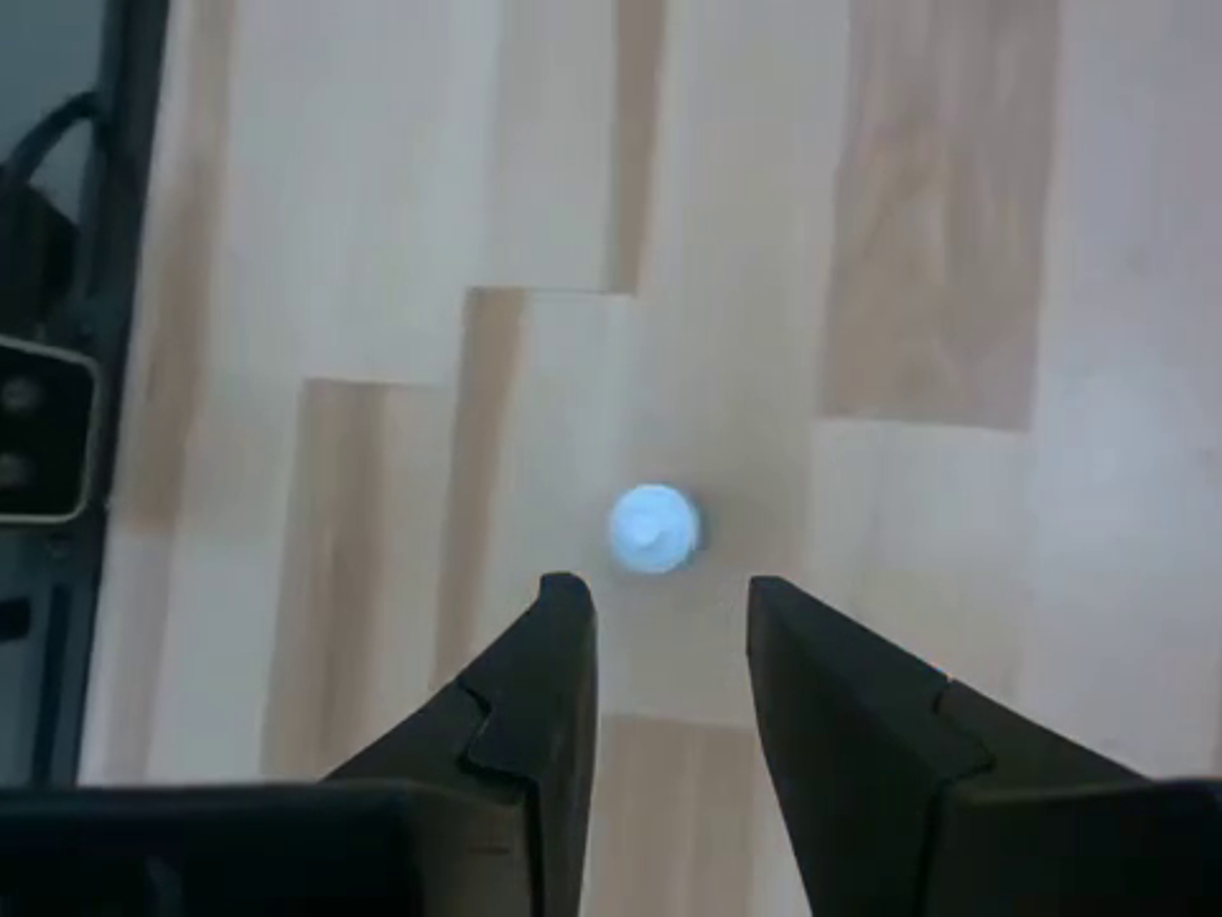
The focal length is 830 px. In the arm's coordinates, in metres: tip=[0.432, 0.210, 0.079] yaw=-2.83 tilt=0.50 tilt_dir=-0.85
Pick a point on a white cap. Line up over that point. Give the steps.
White cap: pixel (655, 526)
Spot straight below the gripper: (717, 578)
Error right in the picture ≈ -0.009 m
Error up in the picture ≈ 0.011 m
Picture right, in the arm's axes = (cos(yaw), sin(yaw)) = (cos(-2.83), sin(-2.83)) = (-0.952, -0.307)
Picture up, in the arm's axes = (-sin(yaw), cos(yaw)) = (0.307, -0.952)
Move = error right · picture right + error up · picture up = -0.009 · (-0.952, -0.307) + 0.011 · (0.307, -0.952) = (0.012, -0.008) m
New position = tip + move = (0.432, 0.210) + (0.012, -0.008) = (0.444, 0.202) m
Length of the move = √(0.012² + (-0.008)²) = 0.014 m
Lined up before the move (within 0.02 m)? 0.014 < 0.02, so yes
